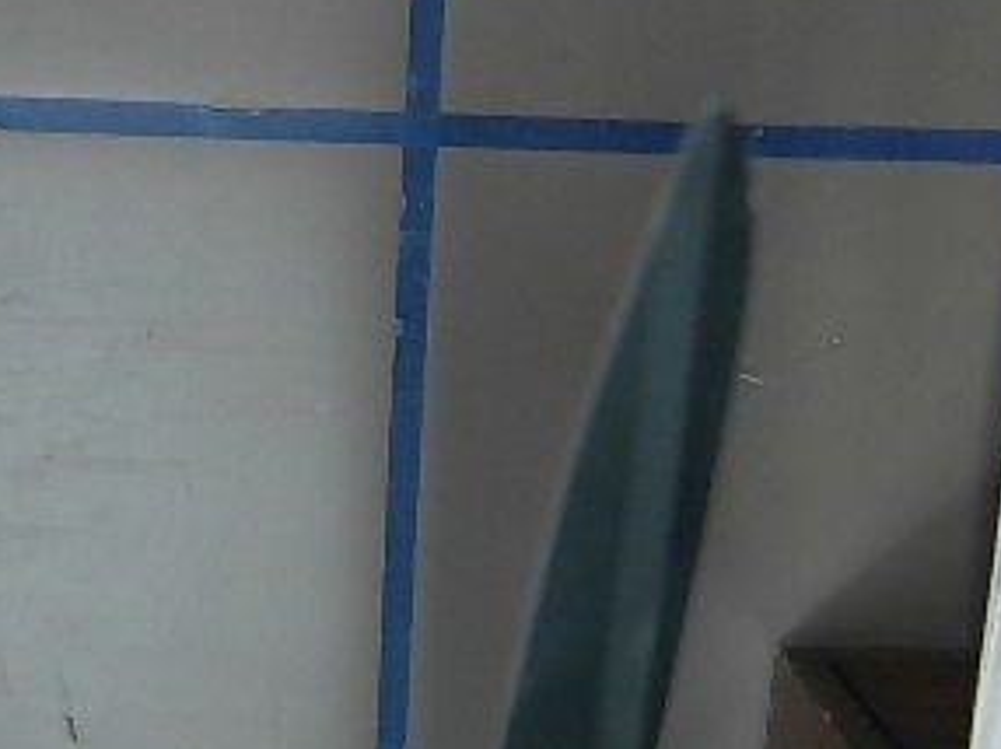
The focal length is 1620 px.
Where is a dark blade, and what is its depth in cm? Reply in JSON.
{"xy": [624, 547], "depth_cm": 12.9}
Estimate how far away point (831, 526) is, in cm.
51.4
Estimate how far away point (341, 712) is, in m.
0.523
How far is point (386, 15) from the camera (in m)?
0.470
